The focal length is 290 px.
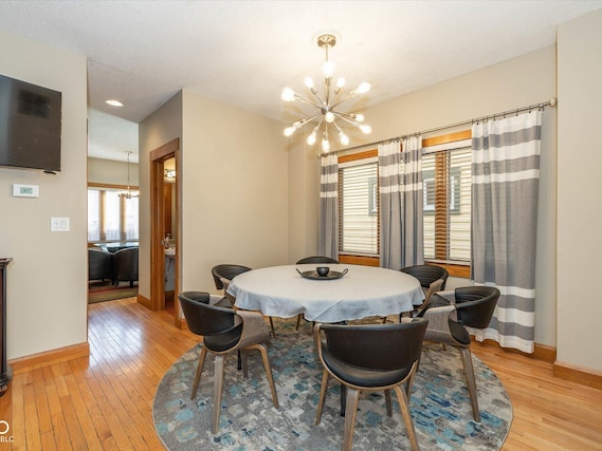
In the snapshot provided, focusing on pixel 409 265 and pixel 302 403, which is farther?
pixel 409 265

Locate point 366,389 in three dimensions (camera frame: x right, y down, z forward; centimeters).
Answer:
(32, 80, 142)

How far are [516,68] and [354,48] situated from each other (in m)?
1.61

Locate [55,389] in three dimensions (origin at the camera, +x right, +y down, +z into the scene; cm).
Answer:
(-186, 124, 221)

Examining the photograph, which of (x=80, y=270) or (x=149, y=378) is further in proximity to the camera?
(x=80, y=270)

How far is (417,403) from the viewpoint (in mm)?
2002

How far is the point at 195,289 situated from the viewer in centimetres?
353

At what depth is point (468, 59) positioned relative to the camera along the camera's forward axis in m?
2.82

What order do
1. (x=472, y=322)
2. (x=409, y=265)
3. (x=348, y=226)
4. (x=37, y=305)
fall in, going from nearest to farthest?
1. (x=472, y=322)
2. (x=37, y=305)
3. (x=409, y=265)
4. (x=348, y=226)

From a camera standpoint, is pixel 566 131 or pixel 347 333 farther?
pixel 566 131

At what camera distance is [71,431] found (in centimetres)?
176

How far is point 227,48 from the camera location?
261cm

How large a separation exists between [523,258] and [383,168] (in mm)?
1749

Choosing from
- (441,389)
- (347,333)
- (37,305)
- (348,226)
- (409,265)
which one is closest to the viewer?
(347,333)

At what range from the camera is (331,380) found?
229 cm

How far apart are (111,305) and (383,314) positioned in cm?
439

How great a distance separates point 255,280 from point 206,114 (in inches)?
95.8

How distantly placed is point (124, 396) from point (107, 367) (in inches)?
24.4

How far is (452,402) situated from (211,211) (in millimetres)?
3102

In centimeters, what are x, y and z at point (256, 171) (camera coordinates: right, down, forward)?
(-65, -78, 422)

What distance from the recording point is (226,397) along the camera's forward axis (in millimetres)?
2085

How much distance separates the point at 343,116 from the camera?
2625 millimetres

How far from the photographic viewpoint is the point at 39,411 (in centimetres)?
194
